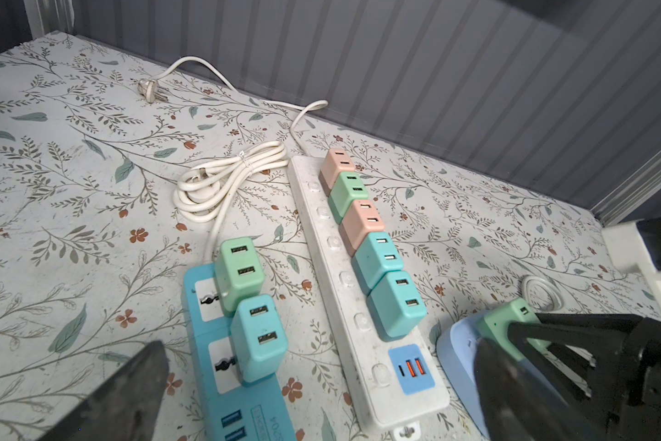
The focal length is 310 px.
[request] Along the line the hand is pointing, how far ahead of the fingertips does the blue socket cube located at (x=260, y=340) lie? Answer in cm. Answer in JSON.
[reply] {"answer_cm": 7.5}
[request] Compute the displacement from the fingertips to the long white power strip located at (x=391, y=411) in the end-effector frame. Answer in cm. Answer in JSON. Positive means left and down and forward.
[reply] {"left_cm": -5.7, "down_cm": 16.7, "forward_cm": 7.6}
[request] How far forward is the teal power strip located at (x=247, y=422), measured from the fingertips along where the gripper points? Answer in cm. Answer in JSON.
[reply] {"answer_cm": 5.4}
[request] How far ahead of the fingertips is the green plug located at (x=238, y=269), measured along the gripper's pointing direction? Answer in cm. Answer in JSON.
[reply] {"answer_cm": 11.6}
